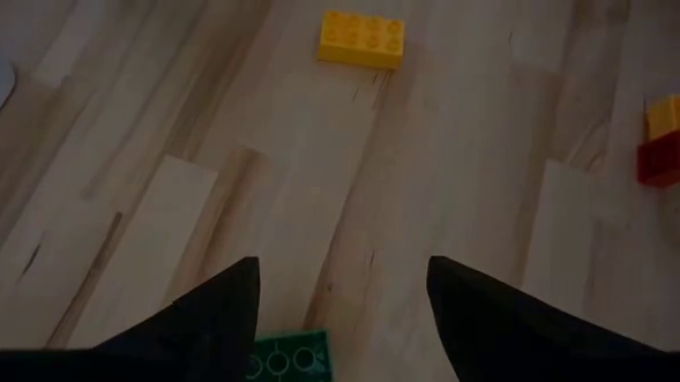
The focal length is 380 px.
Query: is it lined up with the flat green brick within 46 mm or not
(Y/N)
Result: N
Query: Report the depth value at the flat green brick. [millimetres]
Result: Around 222 mm
